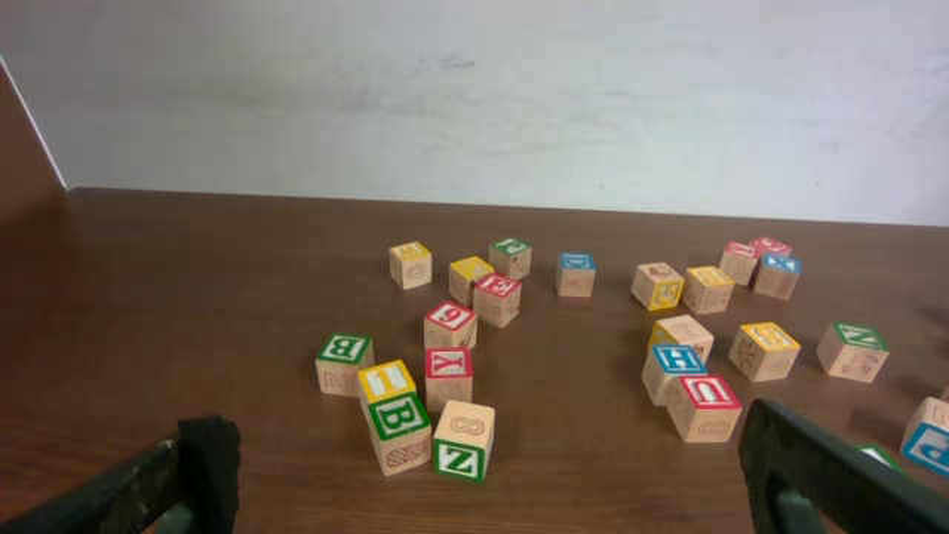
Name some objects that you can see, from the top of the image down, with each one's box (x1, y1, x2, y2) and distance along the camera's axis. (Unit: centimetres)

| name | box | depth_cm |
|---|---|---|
| wooden alphabet block | [489, 237, 532, 280] | 45.3 |
| wooden alphabet block | [749, 237, 792, 257] | 48.6 |
| wooden alphabet block | [390, 242, 431, 289] | 44.2 |
| wooden alphabet block | [719, 242, 759, 286] | 46.8 |
| wooden alphabet block | [556, 252, 596, 297] | 43.7 |
| wooden alphabet block | [753, 254, 801, 300] | 45.1 |
| wooden alphabet block | [449, 257, 494, 307] | 42.2 |
| wooden alphabet block | [632, 263, 684, 312] | 42.2 |
| wooden alphabet block | [682, 266, 734, 314] | 41.7 |
| wooden alphabet block | [473, 274, 522, 328] | 39.5 |
| wooden alphabet block | [424, 301, 477, 349] | 35.7 |
| wooden alphabet block | [648, 314, 713, 363] | 36.1 |
| wooden alphabet block | [817, 322, 890, 383] | 35.4 |
| wooden alphabet block | [728, 322, 801, 381] | 34.5 |
| wooden alphabet block | [316, 334, 374, 398] | 31.8 |
| wooden alphabet block | [642, 344, 707, 406] | 32.9 |
| wooden alphabet block | [426, 347, 473, 411] | 31.3 |
| wooden alphabet block | [667, 375, 743, 442] | 29.5 |
| wooden alphabet block | [434, 400, 495, 482] | 27.1 |

